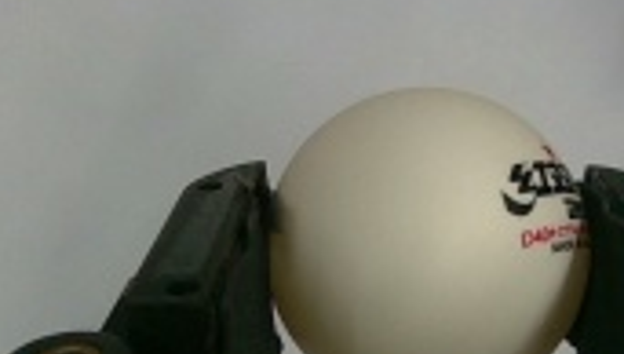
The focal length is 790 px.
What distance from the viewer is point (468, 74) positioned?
325 mm

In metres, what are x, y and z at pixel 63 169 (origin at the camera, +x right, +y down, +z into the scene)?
(-0.096, -0.003, 0.314)

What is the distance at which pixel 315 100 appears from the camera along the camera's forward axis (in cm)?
32.2

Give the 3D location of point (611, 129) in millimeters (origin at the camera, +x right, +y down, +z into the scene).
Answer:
(122, -19, 318)

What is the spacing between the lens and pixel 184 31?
0.333 m

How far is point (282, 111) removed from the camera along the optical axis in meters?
0.321

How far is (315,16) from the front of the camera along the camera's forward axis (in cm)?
33.5

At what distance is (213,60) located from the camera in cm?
32.9

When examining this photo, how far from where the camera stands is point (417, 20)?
0.334 metres

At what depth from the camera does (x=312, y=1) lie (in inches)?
13.27

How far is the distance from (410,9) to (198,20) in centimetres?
8.9

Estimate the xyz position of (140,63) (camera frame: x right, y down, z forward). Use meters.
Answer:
(-0.069, -0.046, 0.328)

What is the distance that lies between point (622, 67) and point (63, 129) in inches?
9.02

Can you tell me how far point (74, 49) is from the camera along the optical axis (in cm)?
33.1
